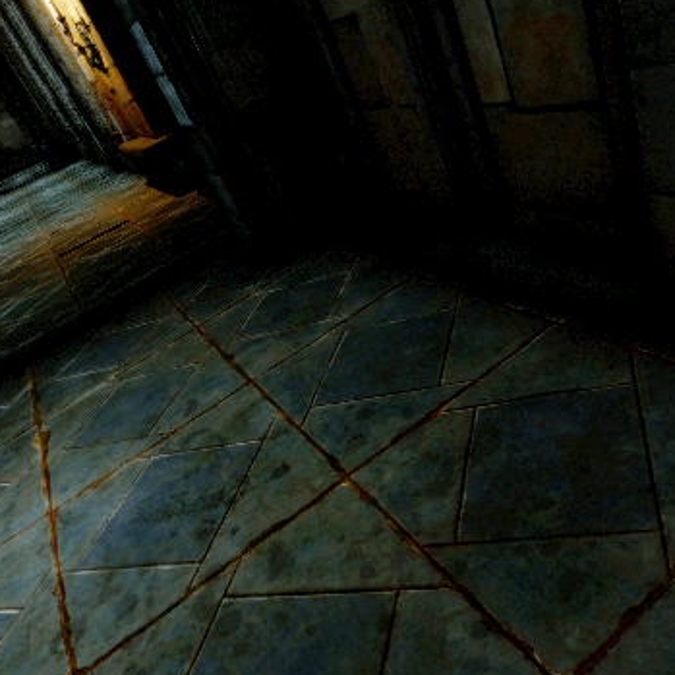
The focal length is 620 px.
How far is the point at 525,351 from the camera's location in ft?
7.03

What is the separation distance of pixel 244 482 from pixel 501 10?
1.82m

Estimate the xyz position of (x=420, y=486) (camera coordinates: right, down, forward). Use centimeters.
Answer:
(25, 45, 181)

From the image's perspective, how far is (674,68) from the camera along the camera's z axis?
4.65 ft

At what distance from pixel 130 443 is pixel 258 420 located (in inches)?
25.8

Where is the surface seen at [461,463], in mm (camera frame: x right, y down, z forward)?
(376, 382, 1815)

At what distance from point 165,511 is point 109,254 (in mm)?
4660

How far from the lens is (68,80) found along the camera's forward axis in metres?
11.0

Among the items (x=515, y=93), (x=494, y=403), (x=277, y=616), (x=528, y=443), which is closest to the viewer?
(x=277, y=616)

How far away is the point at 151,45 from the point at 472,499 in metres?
2.90

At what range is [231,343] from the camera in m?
3.23

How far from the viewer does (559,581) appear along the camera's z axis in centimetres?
136

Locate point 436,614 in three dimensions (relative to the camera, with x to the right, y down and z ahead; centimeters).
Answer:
(24, 66, 143)

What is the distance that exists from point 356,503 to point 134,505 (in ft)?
3.13

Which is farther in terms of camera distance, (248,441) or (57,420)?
(57,420)

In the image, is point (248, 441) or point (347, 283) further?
point (347, 283)

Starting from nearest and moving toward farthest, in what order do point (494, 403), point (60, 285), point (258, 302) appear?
point (494, 403), point (258, 302), point (60, 285)

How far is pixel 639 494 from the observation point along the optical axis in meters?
1.46

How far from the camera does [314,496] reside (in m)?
1.97

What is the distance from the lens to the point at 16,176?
96.0 ft

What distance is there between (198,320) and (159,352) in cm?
31

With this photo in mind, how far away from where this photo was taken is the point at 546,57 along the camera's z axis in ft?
6.53

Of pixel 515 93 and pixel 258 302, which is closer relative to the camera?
pixel 515 93
